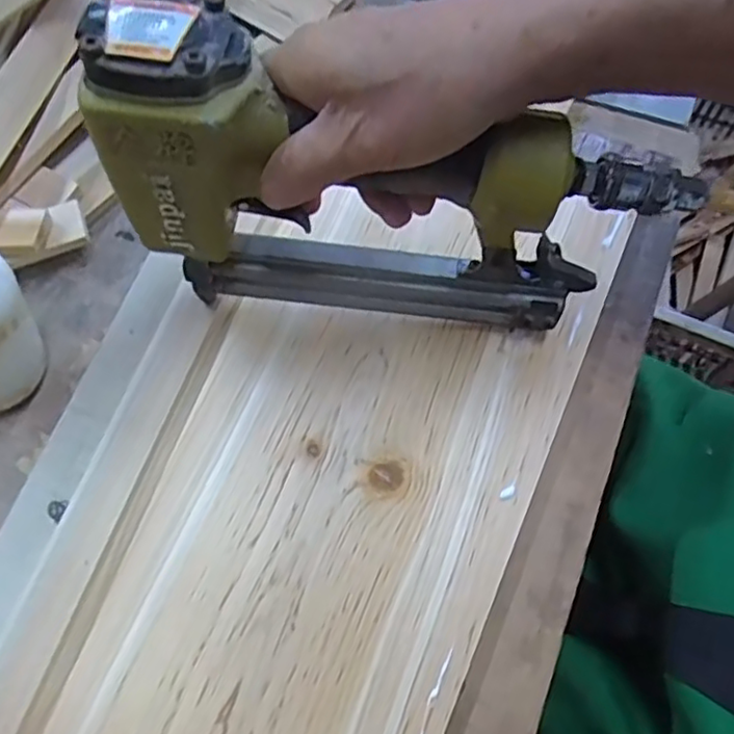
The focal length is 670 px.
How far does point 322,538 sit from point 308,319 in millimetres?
127

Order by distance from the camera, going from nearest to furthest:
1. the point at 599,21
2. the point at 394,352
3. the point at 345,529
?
the point at 599,21
the point at 345,529
the point at 394,352

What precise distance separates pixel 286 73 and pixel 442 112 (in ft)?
0.218

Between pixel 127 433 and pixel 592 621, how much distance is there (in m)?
0.319

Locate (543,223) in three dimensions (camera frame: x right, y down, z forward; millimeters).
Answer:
(77, -63, 293)

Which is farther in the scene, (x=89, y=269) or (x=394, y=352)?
(x=89, y=269)

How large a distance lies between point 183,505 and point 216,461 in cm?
2.9

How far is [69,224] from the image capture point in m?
0.409

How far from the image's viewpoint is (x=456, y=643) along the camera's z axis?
1.070ft

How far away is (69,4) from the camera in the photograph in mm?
458

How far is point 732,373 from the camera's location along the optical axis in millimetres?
862

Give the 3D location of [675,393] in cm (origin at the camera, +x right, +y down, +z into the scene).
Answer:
(22.7, 2.0, 49.4)

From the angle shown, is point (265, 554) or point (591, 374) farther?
point (591, 374)

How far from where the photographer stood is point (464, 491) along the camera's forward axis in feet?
1.169

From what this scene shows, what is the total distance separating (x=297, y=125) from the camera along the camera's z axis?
27.0 cm

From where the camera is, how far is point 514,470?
35.7 cm

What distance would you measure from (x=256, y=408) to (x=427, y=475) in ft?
0.334

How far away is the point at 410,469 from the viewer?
36.1cm

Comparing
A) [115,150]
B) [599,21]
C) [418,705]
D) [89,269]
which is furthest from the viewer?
[89,269]

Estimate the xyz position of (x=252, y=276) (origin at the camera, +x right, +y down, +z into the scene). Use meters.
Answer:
(-0.061, -0.049, 0.362)

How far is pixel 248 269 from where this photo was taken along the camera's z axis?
358 mm

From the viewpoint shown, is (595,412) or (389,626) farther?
(595,412)
